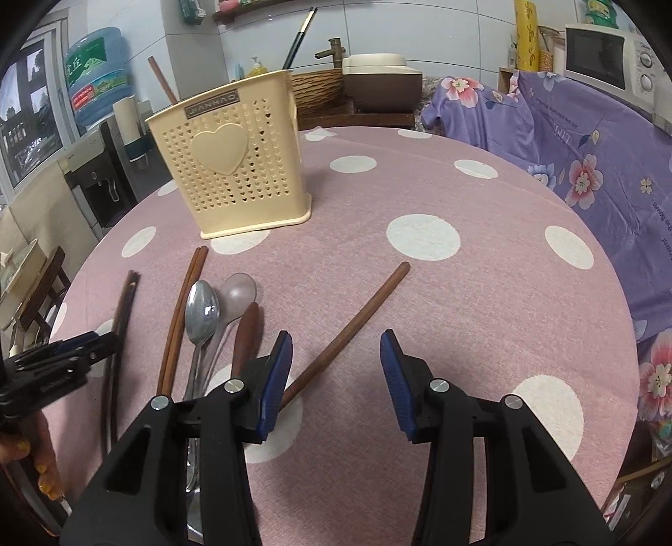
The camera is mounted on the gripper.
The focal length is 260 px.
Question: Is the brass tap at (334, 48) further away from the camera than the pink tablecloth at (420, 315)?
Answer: Yes.

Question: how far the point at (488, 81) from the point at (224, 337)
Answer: About 53.4 inches, straight-line.

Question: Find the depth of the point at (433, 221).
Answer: Maybe 9.6 inches.

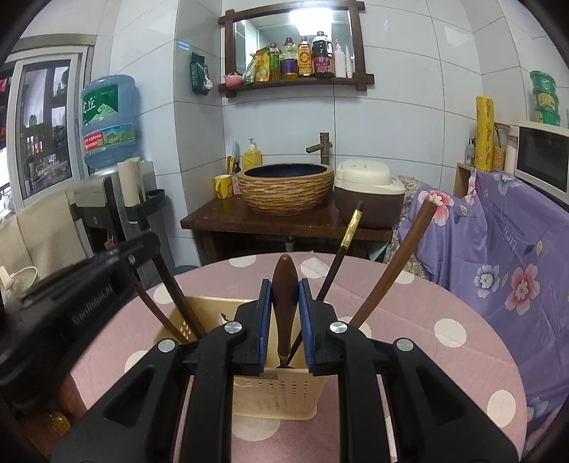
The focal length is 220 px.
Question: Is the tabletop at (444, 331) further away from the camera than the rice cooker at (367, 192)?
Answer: No.

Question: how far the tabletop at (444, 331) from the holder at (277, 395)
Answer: About 12.2 inches, straight-line.

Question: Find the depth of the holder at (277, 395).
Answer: Maybe 5.9 inches.

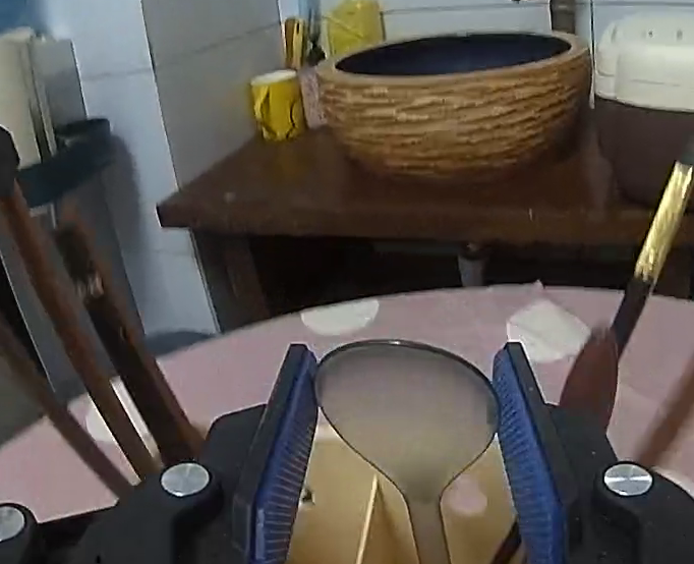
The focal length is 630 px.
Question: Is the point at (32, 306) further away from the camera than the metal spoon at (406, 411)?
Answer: Yes.

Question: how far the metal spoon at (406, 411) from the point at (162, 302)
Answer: About 39.2 inches, straight-line.

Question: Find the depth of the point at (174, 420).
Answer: Maybe 7.9 inches.

